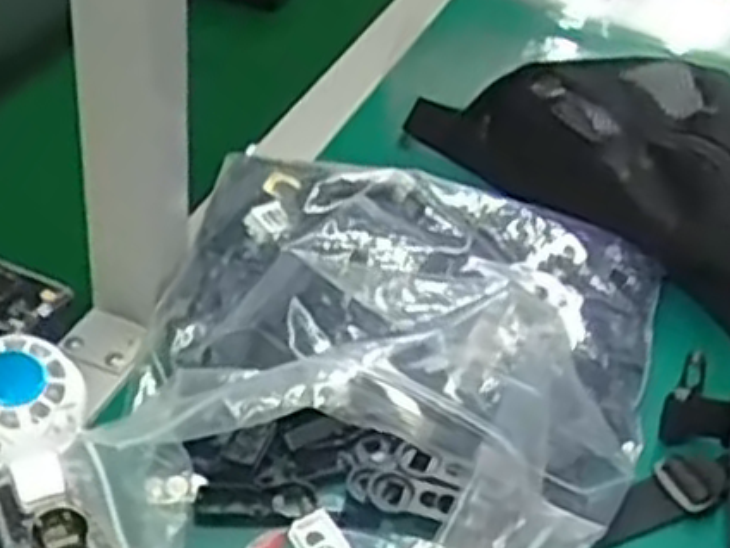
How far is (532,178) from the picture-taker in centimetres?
70.7

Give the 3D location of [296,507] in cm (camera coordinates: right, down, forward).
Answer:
(-3.1, 10.7, 51.0)

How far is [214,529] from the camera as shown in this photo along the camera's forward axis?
1.603 ft

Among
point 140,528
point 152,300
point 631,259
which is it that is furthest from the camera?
point 631,259

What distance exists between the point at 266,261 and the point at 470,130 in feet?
0.680

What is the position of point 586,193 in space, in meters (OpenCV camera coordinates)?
(0.133, -0.048, 0.678)

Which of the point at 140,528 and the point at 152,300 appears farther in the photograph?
the point at 152,300

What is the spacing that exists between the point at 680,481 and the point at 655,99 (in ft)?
0.889

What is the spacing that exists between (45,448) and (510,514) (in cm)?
20.3

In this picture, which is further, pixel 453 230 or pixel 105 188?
pixel 453 230

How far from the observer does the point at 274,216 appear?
0.632 metres

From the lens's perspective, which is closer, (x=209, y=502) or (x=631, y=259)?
(x=209, y=502)

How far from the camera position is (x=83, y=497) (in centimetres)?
47.6

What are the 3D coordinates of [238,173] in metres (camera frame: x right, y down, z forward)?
(-0.079, -0.063, 0.702)

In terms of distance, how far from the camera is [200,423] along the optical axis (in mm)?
452

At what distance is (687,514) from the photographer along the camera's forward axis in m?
0.525

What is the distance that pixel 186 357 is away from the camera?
53.1cm

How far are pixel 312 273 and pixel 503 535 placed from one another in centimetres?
14.8

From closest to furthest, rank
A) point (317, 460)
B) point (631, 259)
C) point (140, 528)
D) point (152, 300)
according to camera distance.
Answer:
point (140, 528) → point (317, 460) → point (152, 300) → point (631, 259)

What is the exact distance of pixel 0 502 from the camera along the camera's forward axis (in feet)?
1.512

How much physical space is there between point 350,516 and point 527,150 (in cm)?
29.7

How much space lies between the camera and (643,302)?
632 millimetres

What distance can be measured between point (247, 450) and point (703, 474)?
22.0 cm
